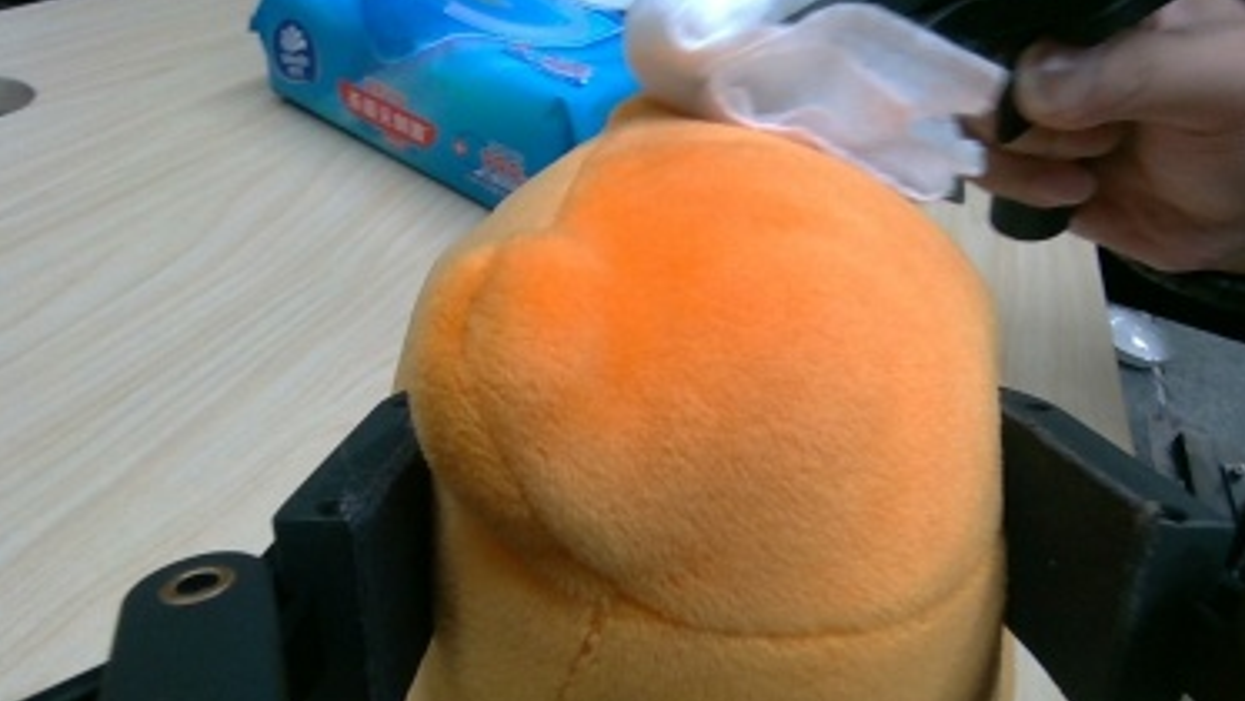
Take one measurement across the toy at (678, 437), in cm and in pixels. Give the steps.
Actual size ≈ 5.9 cm
Endpoints: (418, 437), (996, 437)
Size in the image = 996 - 418 = 578 px
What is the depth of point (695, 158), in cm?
8.0
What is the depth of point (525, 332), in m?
0.066
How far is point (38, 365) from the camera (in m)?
0.222
